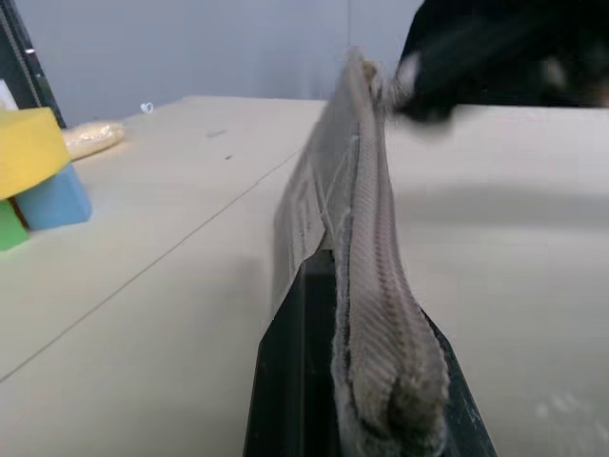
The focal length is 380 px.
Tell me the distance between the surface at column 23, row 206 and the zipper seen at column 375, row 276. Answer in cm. 37.1 cm or so.
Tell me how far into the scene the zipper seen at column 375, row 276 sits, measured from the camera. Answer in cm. Close to 6.2 cm.
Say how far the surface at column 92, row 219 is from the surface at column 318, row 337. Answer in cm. Straight line: 35.1 cm.
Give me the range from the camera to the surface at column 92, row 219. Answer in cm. About 34.9 cm from the camera.
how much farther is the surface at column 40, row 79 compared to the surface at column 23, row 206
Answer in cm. Approximately 41.9 cm.
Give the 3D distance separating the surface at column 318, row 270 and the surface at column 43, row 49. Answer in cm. Somewhere around 95.2 cm.
